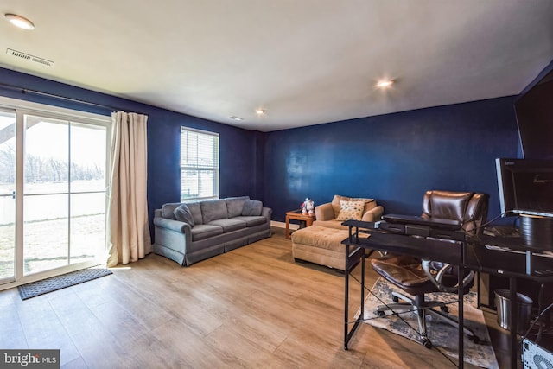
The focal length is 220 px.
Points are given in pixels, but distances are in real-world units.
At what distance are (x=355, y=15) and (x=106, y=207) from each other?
12.7 ft

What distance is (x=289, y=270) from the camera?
3066mm

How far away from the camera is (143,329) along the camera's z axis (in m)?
1.89

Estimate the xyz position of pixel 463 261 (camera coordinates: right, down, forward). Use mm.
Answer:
(1033, 425, 1242)

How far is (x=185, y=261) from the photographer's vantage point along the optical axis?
10.4 ft

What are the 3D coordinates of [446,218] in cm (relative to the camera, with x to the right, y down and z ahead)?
(242, 48, 320)

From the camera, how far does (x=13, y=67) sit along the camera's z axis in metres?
2.45

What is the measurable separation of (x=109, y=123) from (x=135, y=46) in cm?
180

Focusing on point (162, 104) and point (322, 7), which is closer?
point (322, 7)

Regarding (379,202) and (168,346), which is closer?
(168,346)

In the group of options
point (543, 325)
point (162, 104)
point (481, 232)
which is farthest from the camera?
point (162, 104)

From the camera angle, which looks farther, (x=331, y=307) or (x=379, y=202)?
(x=379, y=202)

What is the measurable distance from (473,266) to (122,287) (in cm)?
325

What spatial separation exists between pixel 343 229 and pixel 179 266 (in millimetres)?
2555

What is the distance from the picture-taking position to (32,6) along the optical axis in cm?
155

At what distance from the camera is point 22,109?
2.60m

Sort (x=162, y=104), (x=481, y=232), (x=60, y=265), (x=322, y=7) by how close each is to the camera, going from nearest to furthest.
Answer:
(x=322, y=7), (x=481, y=232), (x=60, y=265), (x=162, y=104)

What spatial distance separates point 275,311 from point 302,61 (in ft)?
8.05

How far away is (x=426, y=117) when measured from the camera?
378 centimetres

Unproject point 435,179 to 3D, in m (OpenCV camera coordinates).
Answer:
(2.64, -0.09, 3.73)

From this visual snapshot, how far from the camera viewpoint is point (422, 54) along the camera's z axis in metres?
2.09

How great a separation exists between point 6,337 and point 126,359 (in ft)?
3.59

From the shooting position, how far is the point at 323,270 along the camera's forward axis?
309 centimetres
